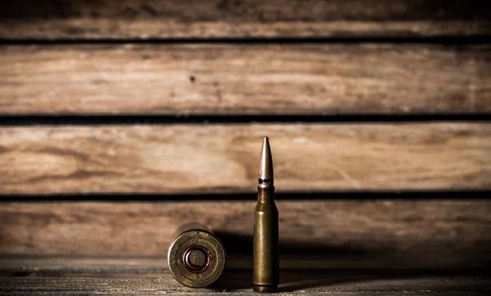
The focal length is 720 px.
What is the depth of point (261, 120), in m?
0.32
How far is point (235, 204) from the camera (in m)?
0.31
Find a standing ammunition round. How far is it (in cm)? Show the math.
Position in the image: (266, 229)
Opposite edges: (266, 137), (266, 291)
Span in the image = 291 - 137 = 154 px
True span ≈ 5.7 cm
Depth = focal length * true span / span in the image = 720 * 5.7 / 154 = 26.6 cm
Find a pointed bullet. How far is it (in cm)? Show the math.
Position in the image: (266, 161)
Opposite edges: (266, 137), (266, 179)
Span in the image = 179 - 137 = 42 px
True span ≈ 1.6 cm
Depth = focal length * true span / span in the image = 720 * 1.6 / 42 = 27.4 cm
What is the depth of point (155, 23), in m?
0.32
